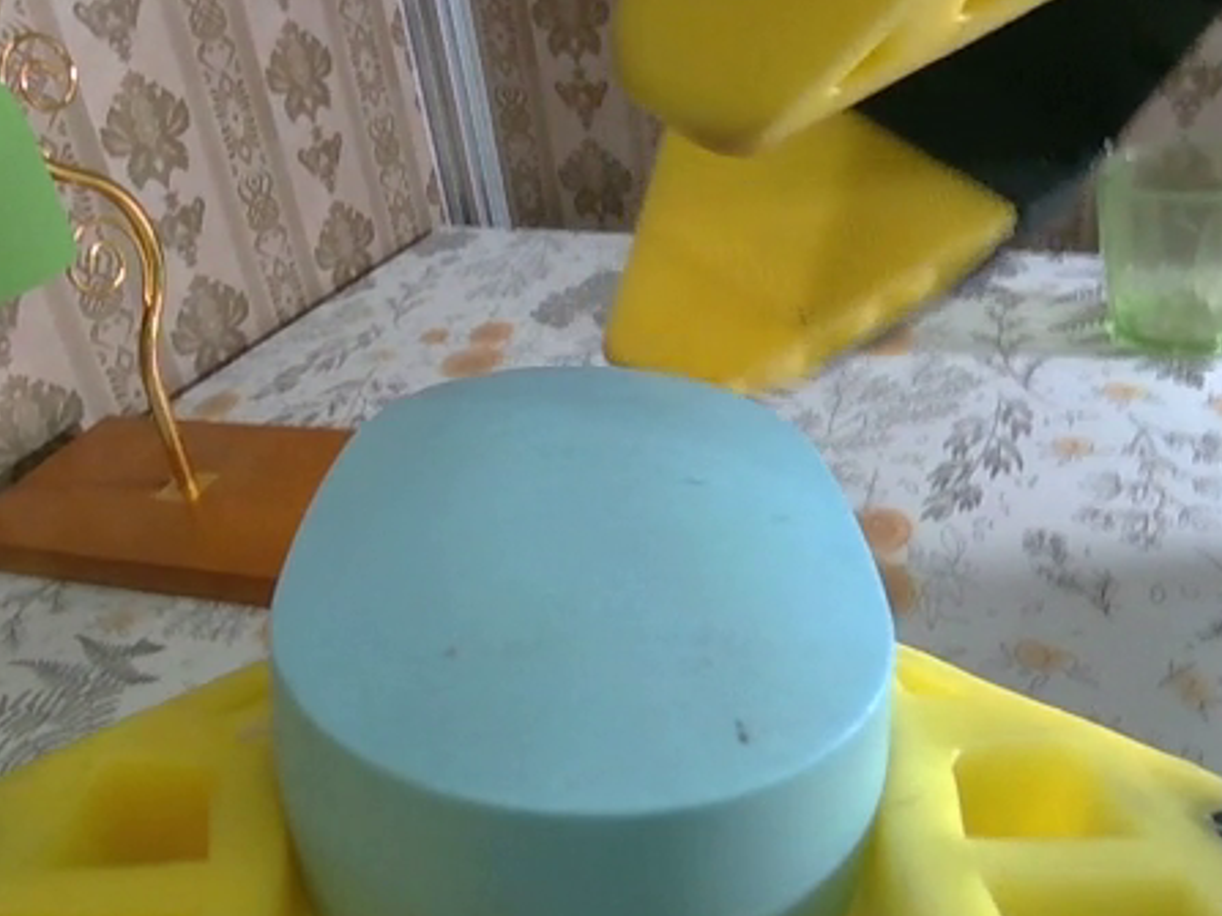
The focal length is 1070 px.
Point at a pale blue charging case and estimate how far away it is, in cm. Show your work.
Location: (586, 652)
Opposite edges: (274, 667), (892, 667)
Apparent span = 892 - 274 = 618 px
Actual span ~ 3.5 cm
Distance = focal length * actual span / apparent span = 1070 * 3.5 / 618 = 6.1 cm
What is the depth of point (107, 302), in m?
0.648
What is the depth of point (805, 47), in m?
0.079
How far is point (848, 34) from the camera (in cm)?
7.7
